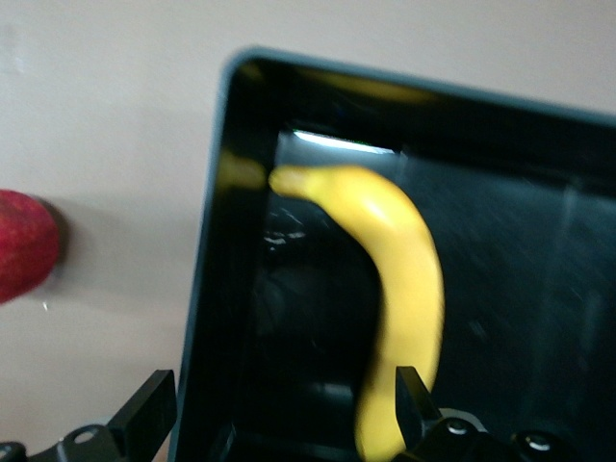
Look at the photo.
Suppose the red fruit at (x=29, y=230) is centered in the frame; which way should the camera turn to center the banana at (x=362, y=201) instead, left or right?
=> right
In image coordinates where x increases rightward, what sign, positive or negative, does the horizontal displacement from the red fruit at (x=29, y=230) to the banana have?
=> positive
